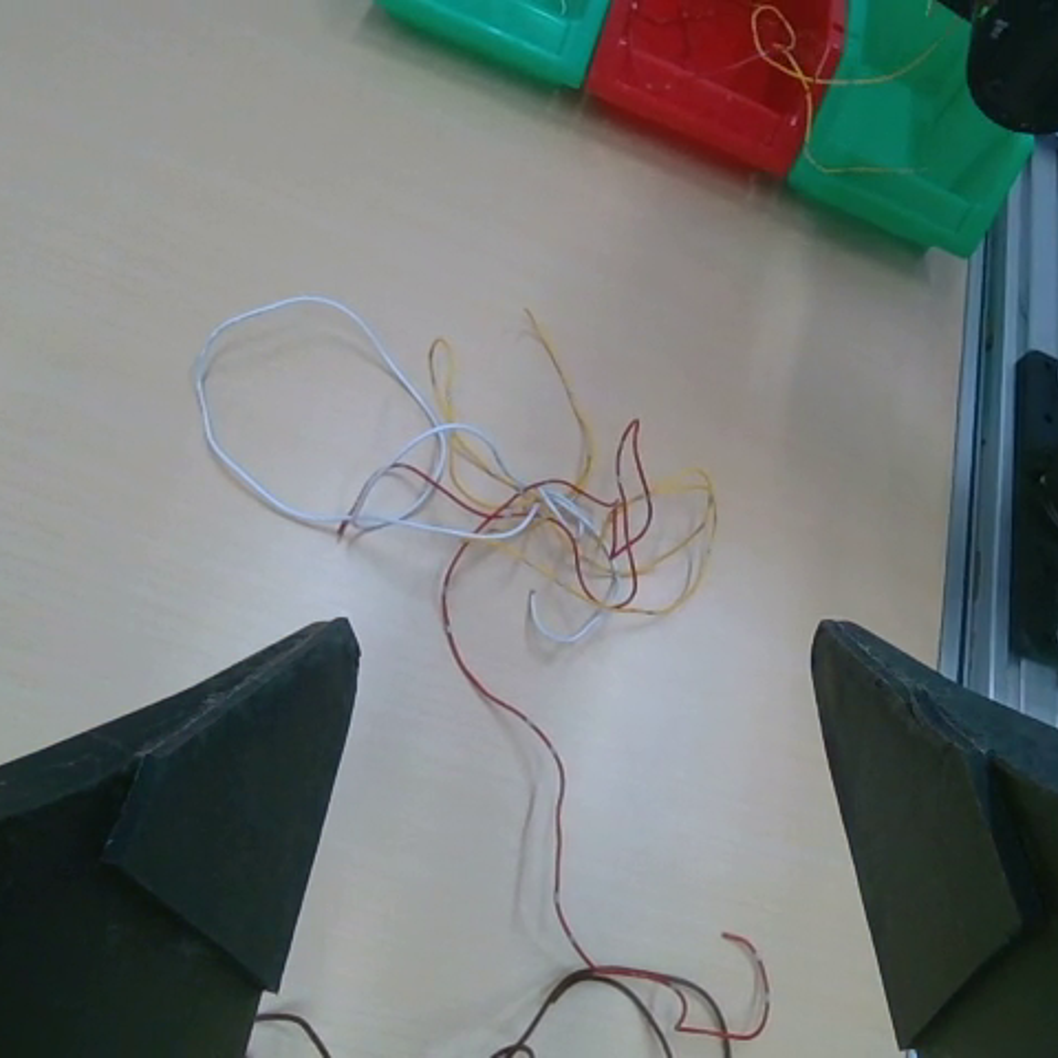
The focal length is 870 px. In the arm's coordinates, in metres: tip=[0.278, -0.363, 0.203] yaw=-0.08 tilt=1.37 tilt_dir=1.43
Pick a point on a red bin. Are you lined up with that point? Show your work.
Red bin: at (677, 78)
Where the gripper would land if lowered vertically: (446, 814)
Error right in the image ≈ 0.081 m
Error up in the image ≈ 0.365 m
Image right, in the arm's axes = (cos(yaw), sin(yaw)) = (cos(-0.08), sin(-0.08)) = (0.997, -0.080)
Image up, in the arm's axes = (-sin(yaw), cos(yaw)) = (0.080, 0.997)
Move = error right · image right + error up · image up = 0.081 · (0.997, -0.080) + 0.365 · (0.080, 0.997) = (0.110, 0.357) m
Target = tip + move = (0.278, -0.363) + (0.110, 0.357) = (0.388, -0.006) m
Distance to move = √(0.110² + 0.357²) = 0.374 m
Lined up (within 0.02 m)? 0.374 ≥ 0.02, so no
